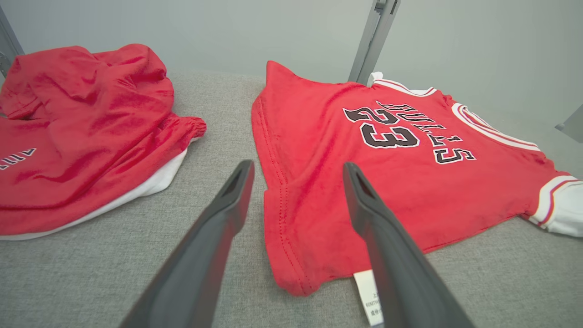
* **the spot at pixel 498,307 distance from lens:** 6.1 in.
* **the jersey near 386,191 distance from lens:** 8.1 in.
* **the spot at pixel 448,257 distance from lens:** 6.9 in.
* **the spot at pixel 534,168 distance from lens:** 11.1 in.
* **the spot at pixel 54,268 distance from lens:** 5.1 in.
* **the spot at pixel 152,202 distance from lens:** 6.7 in.
